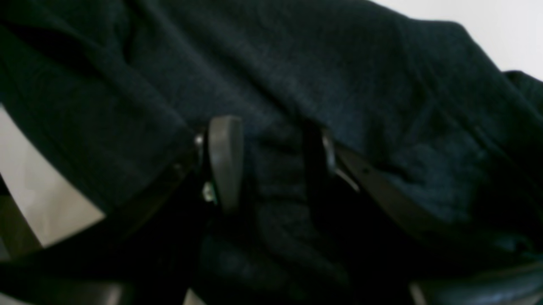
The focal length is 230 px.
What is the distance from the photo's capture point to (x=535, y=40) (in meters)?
0.122

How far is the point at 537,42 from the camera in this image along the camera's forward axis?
12.2cm

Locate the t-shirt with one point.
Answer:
(297,85)
